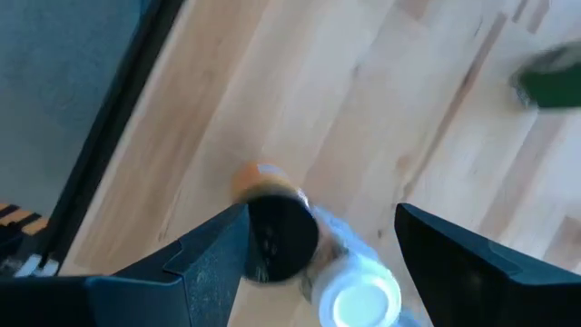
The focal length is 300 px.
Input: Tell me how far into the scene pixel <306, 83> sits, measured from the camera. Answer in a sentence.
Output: In this image, the depth of pixel <306, 83> is roughly 23.5 cm.
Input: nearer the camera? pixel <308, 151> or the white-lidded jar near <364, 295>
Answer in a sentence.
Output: In this photo, of pixel <308, 151> and the white-lidded jar near <364, 295>, the one closer to the camera is the white-lidded jar near <364, 295>.
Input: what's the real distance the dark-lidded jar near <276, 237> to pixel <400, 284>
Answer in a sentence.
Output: The direct distance between the dark-lidded jar near <276, 237> and pixel <400, 284> works out to 19.4 cm.
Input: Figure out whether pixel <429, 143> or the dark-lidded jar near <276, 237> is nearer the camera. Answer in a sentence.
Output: Looking at the dark-lidded jar near <276, 237> and pixel <429, 143>, what sits nearer the lens is the dark-lidded jar near <276, 237>.
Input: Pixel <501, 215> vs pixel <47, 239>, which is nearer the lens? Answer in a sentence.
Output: Measured from the camera, the closer of pixel <501, 215> and pixel <47, 239> is pixel <47, 239>.
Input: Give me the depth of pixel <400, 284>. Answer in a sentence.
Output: From the viewpoint of this photo, pixel <400, 284> is 27.4 cm away.
